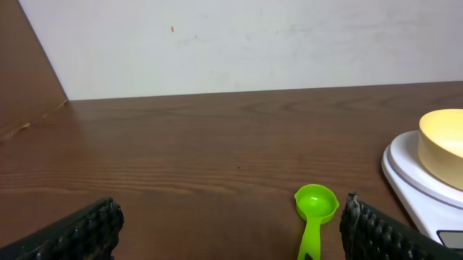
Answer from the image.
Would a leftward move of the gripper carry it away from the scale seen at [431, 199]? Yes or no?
yes
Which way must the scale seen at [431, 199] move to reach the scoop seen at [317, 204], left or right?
left
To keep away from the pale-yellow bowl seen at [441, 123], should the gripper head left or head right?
left
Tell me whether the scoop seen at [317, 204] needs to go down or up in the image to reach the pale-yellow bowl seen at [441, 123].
up
